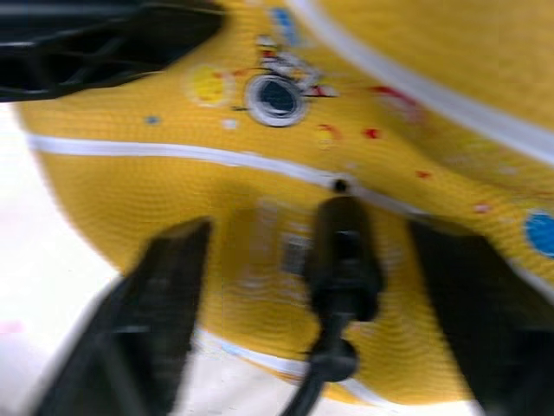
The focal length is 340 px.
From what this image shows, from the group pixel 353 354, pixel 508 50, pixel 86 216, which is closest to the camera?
pixel 508 50

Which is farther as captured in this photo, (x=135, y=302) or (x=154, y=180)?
(x=154, y=180)

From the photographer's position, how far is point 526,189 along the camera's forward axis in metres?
0.079

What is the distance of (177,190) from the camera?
0.115 meters

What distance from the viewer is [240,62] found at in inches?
3.99

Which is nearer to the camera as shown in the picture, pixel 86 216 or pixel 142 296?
pixel 142 296

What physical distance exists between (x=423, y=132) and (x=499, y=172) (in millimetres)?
19

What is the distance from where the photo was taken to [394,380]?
99 millimetres

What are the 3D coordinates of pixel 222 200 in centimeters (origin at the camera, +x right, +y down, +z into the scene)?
(-1.9, -0.2, 11.7)

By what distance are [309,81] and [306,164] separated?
26 millimetres

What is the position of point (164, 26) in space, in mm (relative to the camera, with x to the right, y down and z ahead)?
(-29, -47, 88)

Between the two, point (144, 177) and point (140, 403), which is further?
point (144, 177)

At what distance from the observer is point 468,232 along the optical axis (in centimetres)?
8.6

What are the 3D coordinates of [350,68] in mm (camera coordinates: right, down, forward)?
(18, -34, 85)

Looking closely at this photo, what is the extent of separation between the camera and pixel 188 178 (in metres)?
0.115

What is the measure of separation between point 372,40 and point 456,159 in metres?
0.036

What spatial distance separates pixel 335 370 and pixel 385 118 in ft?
0.215

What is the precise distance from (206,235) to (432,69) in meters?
0.072

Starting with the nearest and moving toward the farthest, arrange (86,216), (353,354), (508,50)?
(508,50), (353,354), (86,216)

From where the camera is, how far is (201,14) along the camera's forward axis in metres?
0.088

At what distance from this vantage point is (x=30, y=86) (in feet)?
0.291

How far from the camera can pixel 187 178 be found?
11.5cm
